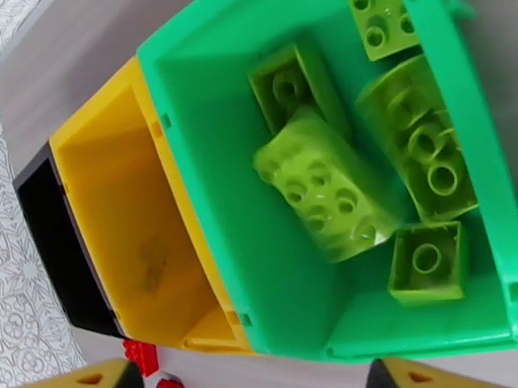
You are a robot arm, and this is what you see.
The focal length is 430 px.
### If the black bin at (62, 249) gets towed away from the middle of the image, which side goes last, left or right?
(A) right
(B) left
(A) right

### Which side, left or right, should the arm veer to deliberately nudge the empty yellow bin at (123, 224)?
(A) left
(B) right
(A) left

